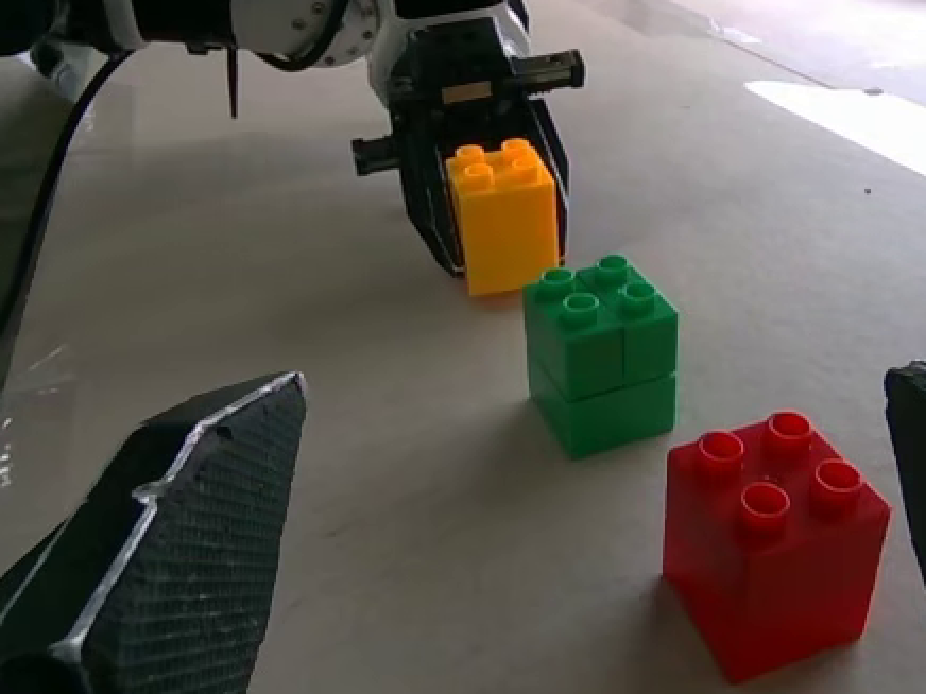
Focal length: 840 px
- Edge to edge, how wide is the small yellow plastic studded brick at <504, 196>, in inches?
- Maybe 1.3 inches.
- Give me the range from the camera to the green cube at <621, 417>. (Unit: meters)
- It's roughly 0.220 meters from the lens.
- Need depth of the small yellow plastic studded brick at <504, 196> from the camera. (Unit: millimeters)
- Approximately 267 millimeters.
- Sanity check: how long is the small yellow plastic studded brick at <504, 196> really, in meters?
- I'd put the small yellow plastic studded brick at <504, 196> at 0.046 meters.
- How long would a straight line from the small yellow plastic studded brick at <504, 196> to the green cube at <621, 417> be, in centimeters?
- Straight line: 8.5 centimeters.
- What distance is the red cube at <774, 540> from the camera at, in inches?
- About 5.9 inches.
